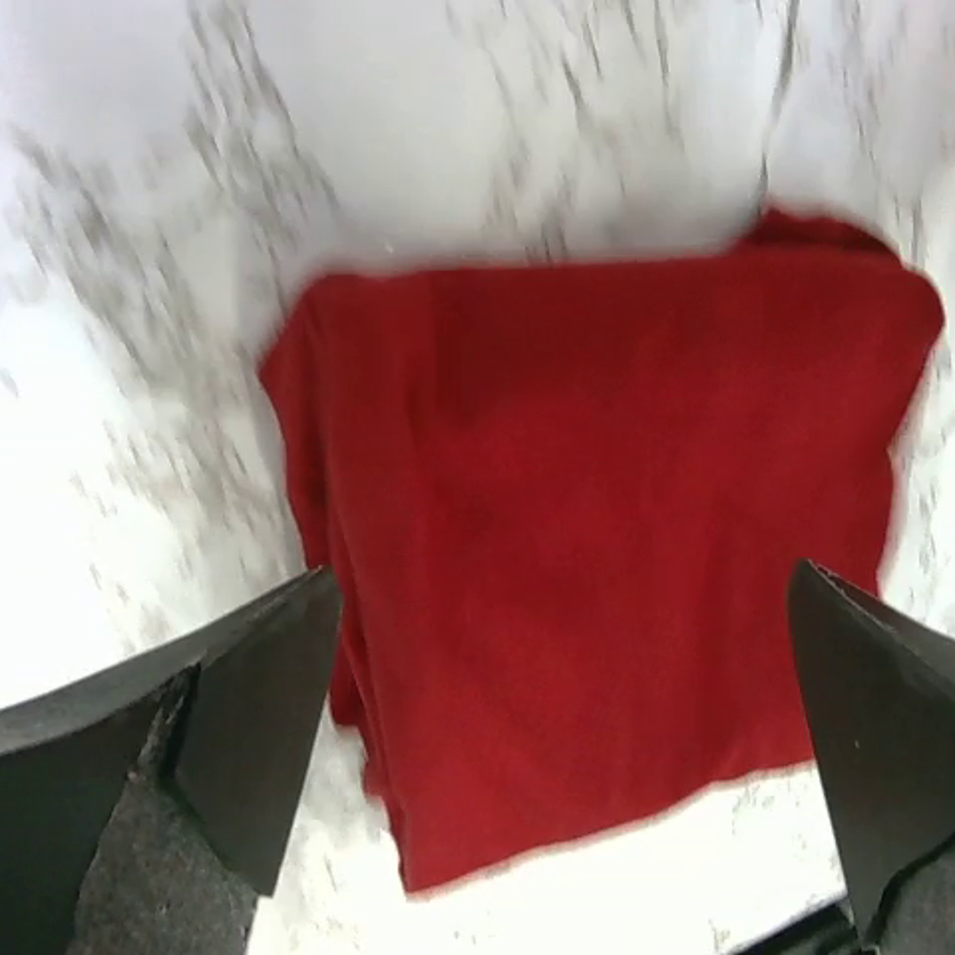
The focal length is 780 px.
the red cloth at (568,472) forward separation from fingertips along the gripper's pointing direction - 0.06 m
